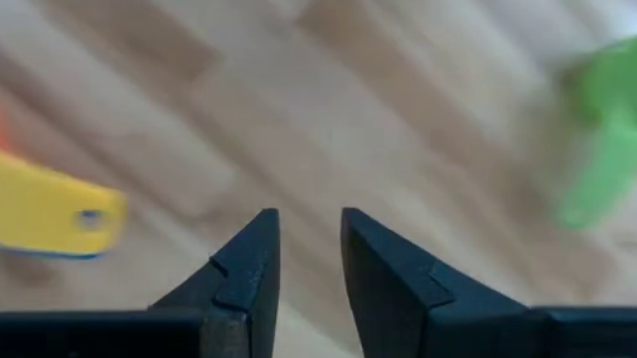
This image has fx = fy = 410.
To face the green cup at x=623, y=85 head-on, the hand should translate 22.5cm right and 0.4cm up.
Counting only the direction the gripper points, the green cup at x=623, y=85 is ahead of the jaw tips by 18.0cm.
